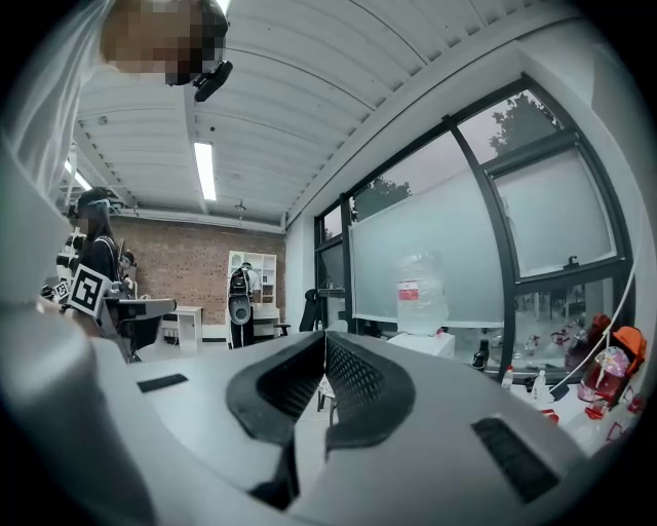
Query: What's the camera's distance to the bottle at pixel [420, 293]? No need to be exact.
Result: I'd estimate 0.7 metres.
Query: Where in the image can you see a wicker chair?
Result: I'd need a view that shows the wicker chair, and this one doesn't.
